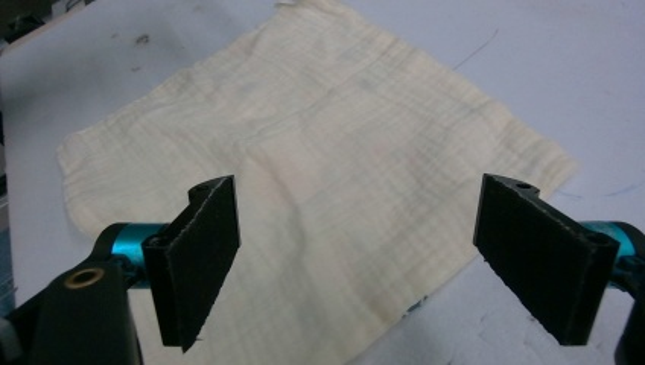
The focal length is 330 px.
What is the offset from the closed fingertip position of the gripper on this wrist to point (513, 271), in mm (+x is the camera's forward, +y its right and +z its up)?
(-26, 42, -15)

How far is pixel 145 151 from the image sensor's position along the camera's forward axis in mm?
269

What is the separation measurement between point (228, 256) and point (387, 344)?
0.102m

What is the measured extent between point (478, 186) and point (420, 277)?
0.064 m

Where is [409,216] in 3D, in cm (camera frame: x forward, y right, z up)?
(19.0, 5.1, -1.9)

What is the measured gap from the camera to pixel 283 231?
0.664 feet

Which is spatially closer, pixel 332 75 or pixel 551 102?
pixel 551 102

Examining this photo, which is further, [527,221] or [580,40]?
[580,40]

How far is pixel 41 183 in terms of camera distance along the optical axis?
279mm

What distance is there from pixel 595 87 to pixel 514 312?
156 millimetres

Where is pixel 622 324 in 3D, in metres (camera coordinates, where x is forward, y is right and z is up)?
(0.142, 0.131, -0.061)

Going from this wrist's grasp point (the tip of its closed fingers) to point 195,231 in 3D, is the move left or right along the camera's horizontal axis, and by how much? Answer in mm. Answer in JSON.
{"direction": "left", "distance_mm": 39}

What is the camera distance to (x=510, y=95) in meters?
0.219

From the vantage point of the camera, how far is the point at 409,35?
0.888 feet

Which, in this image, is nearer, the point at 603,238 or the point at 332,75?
the point at 603,238

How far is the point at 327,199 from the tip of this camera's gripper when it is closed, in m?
0.095

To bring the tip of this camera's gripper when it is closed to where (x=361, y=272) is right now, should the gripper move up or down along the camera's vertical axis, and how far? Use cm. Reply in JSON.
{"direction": "down", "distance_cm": 4.0}

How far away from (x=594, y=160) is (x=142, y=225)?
8.75 inches

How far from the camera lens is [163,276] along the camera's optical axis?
67 mm

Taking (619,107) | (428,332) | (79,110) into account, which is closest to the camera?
(428,332)

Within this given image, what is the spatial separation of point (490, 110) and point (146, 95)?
0.294 metres

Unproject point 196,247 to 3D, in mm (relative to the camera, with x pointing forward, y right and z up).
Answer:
(78, -29, -15)

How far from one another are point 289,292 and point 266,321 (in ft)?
0.062

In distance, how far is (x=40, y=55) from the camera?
1.340 feet

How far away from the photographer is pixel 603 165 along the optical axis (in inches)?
7.10

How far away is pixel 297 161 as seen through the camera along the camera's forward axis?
228 mm

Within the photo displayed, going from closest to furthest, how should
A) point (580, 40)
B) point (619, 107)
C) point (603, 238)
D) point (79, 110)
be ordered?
point (603, 238)
point (619, 107)
point (580, 40)
point (79, 110)
